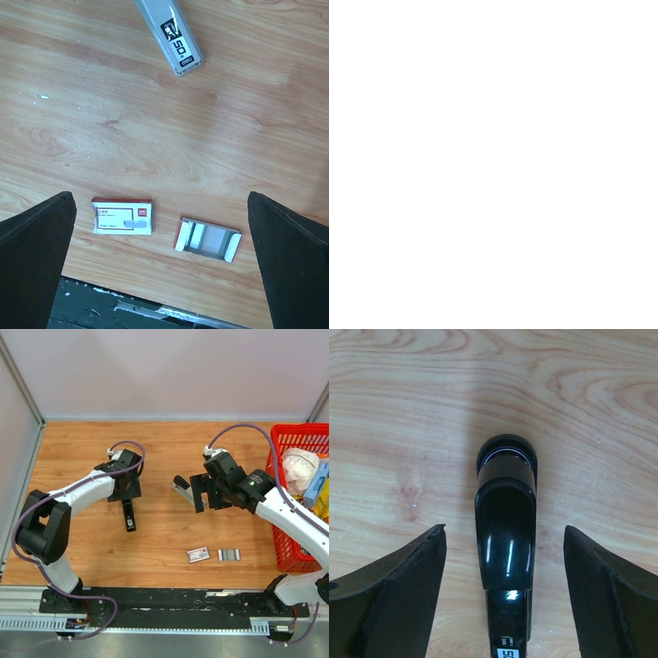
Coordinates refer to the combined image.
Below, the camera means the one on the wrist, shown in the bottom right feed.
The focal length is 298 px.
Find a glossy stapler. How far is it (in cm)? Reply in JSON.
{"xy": [505, 500], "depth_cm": 12.5}
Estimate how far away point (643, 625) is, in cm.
6.4
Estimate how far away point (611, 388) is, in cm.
16.7
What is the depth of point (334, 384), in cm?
16.9
